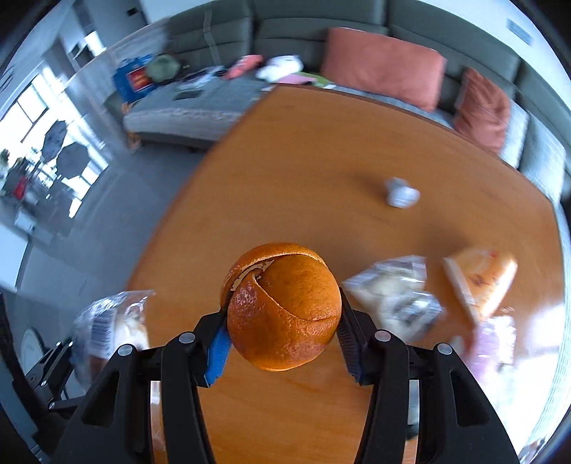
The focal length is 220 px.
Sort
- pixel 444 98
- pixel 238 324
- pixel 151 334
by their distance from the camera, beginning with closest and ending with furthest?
1. pixel 238 324
2. pixel 151 334
3. pixel 444 98

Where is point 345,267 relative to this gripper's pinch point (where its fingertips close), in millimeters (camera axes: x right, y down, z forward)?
(64, -8, 101)

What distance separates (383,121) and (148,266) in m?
0.44

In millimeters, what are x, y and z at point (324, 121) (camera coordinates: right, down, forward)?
(65, -201, 327)

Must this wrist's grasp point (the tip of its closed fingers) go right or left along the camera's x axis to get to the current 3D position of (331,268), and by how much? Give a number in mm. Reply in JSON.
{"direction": "right", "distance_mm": 48}

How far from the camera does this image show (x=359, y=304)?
21.1 centimetres

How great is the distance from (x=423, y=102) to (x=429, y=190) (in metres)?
0.82

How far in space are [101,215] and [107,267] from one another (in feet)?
1.72

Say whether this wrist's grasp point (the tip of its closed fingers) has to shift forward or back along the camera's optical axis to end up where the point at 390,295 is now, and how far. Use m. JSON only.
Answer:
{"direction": "forward", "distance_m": 0.055}

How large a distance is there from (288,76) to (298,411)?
1175 millimetres

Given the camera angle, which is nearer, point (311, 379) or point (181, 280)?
point (311, 379)

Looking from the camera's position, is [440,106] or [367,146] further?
[440,106]

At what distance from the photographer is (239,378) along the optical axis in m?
0.19

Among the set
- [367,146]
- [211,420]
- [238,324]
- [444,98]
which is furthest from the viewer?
[444,98]

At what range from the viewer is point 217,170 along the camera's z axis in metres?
0.30

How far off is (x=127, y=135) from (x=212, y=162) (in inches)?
68.40

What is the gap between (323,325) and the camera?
86 millimetres

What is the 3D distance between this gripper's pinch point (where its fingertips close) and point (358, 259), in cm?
13.1

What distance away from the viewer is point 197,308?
22.6 centimetres

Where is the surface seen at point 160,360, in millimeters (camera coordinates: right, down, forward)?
(-47, 45, 64)

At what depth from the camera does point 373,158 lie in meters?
0.29

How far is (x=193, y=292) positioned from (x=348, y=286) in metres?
0.17

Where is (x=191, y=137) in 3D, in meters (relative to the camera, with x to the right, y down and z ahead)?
(-0.484, -0.537, 0.967)

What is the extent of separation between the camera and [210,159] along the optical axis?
1.036ft

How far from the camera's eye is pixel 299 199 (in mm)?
269

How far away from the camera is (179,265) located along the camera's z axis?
0.25 meters

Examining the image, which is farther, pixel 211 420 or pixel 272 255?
pixel 211 420
